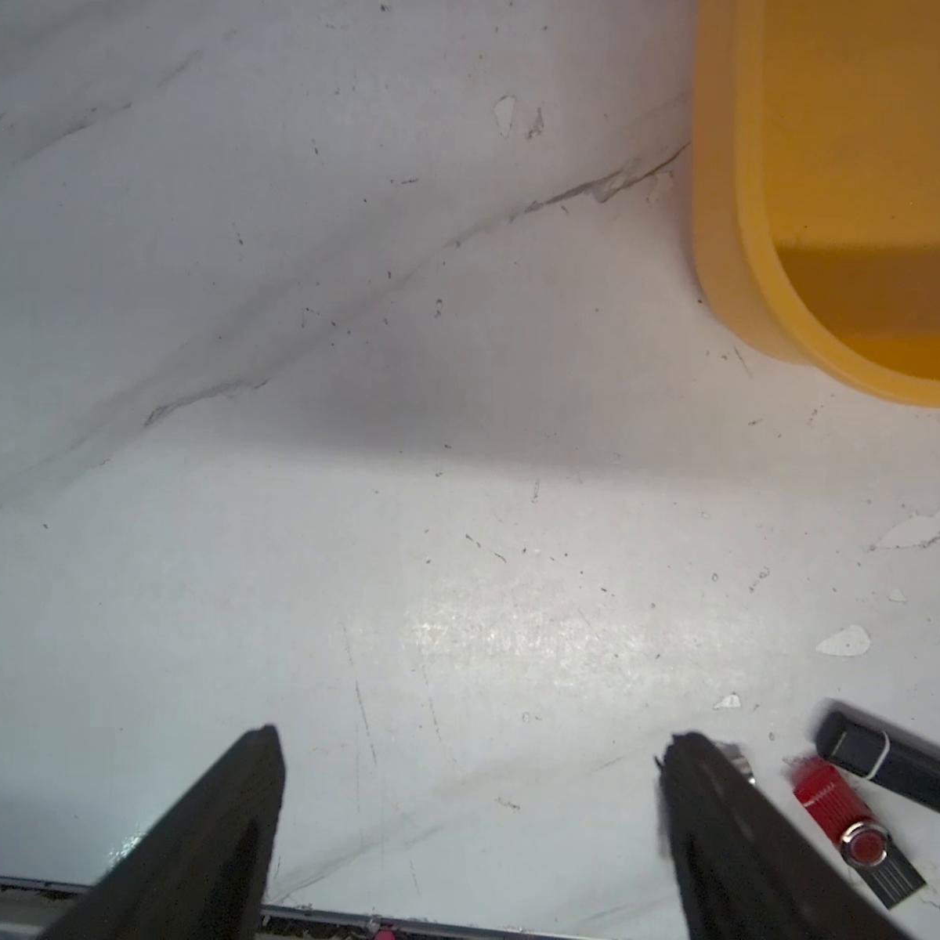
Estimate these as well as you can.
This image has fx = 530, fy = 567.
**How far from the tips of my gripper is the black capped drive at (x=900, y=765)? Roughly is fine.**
Roughly 18 cm

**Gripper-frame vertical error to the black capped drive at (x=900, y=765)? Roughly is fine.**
Down by 8 cm

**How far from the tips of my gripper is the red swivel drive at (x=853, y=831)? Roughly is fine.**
Roughly 18 cm

